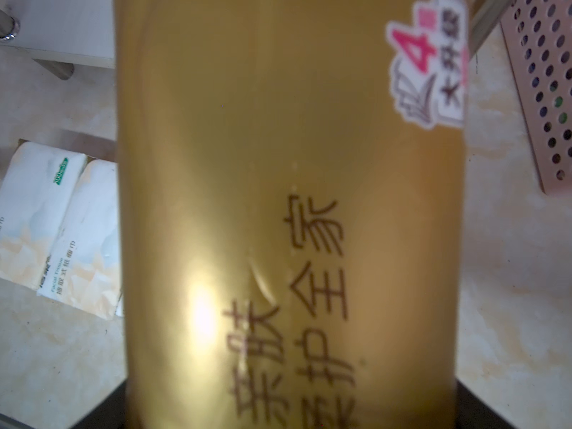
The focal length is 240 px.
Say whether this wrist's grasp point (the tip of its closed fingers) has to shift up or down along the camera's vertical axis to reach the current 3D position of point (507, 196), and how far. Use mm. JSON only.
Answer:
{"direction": "up", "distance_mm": 66}

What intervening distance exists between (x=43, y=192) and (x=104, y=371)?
189mm

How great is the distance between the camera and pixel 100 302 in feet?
0.72

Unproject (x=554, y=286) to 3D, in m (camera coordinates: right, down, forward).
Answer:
(0.255, 0.064, 0.230)

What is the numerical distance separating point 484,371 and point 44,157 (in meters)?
0.48

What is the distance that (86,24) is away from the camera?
25.7 centimetres

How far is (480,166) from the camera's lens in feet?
0.83

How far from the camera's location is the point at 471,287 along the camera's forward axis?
0.780 ft

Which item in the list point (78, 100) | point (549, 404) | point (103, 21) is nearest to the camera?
point (549, 404)

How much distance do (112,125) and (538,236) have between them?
500 mm

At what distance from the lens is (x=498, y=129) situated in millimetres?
258

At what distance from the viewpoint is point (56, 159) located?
248mm

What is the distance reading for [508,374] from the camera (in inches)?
8.79

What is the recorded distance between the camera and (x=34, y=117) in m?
0.33

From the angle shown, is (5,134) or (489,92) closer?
(489,92)

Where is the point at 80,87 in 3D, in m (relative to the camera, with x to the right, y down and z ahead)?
(-0.285, -0.164, 0.328)

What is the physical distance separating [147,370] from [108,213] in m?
0.23

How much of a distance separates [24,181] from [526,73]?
0.53m

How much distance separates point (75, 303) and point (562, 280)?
0.46 meters

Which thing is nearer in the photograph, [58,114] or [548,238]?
[548,238]

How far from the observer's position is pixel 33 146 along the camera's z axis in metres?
0.26

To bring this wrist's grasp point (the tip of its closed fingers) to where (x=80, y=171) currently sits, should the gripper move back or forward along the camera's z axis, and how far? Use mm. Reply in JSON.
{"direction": "forward", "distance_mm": 152}

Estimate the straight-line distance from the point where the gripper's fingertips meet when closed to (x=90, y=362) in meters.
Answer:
0.30

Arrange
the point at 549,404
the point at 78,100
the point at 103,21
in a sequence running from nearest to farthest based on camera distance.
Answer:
the point at 549,404, the point at 103,21, the point at 78,100

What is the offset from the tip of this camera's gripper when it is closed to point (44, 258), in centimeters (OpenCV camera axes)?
(-23.6, -0.9, 13.8)

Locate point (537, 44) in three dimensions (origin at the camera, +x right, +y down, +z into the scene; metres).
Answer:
(0.243, -0.153, 0.231)

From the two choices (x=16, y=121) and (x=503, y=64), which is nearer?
(x=503, y=64)
